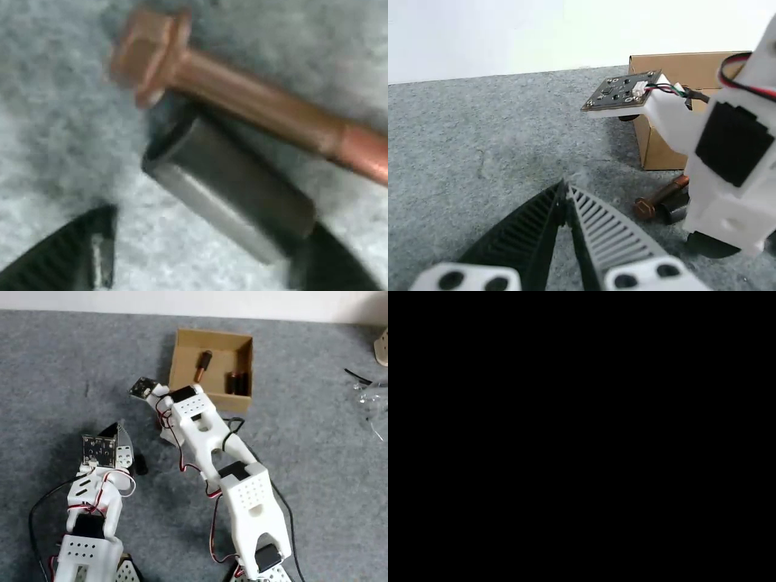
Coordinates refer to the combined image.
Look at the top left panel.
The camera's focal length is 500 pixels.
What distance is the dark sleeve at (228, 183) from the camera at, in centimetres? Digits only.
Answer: 9.5
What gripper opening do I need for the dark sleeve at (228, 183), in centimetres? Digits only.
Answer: 1.6
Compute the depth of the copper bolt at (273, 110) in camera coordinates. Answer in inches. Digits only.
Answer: 3.6
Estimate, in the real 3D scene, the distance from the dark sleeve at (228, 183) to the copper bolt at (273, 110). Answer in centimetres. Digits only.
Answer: 1.6
